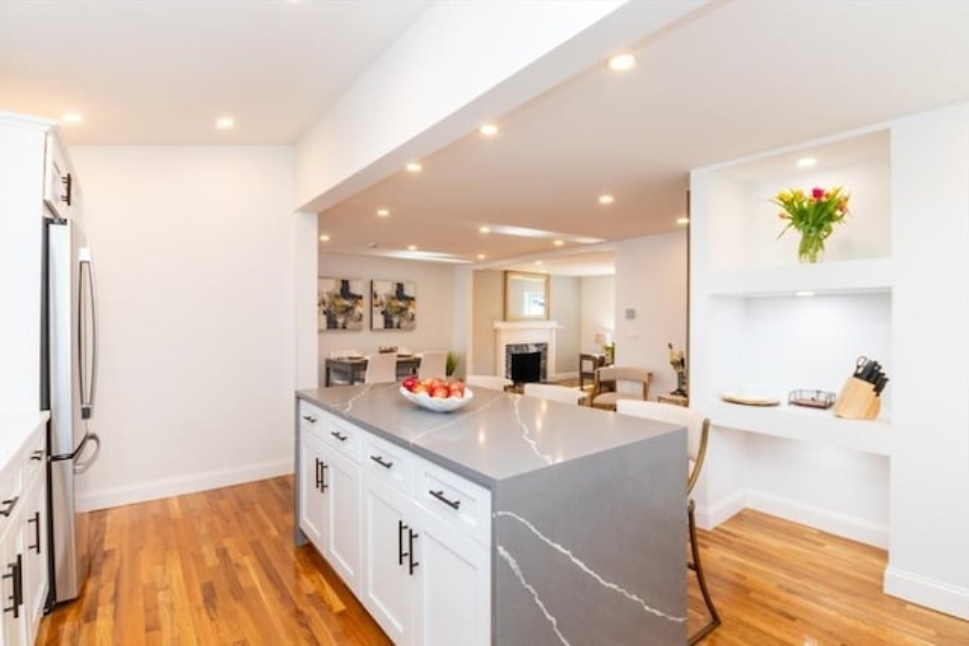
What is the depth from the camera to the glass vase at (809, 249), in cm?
302.7
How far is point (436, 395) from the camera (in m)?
2.391
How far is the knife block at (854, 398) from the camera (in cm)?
282.0
